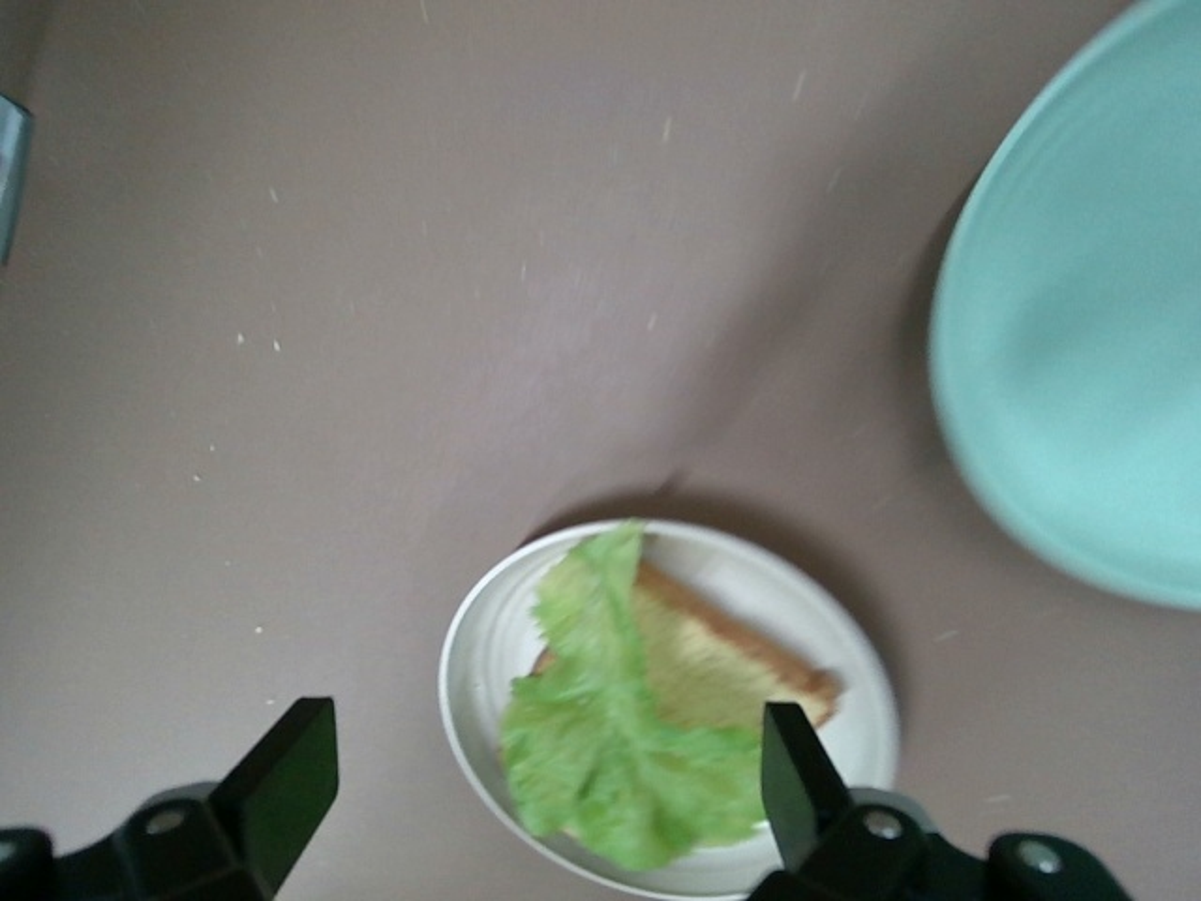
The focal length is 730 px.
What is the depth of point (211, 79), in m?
0.293
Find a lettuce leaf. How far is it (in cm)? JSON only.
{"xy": [648, 789], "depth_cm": 31.5}
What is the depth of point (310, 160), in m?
0.295
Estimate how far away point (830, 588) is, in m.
0.301
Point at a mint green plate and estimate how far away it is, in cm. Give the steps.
Location: (1064, 329)
Opposite edges: (1065, 66), (1065, 569)
Apparent size = 569 − 66 = 503 px
Real size ≈ 15.9 cm
Depth = focal length × real size / apparent size = 730 × 15.9 / 503 = 23.1 cm
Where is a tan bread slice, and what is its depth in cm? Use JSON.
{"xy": [715, 671], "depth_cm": 30.3}
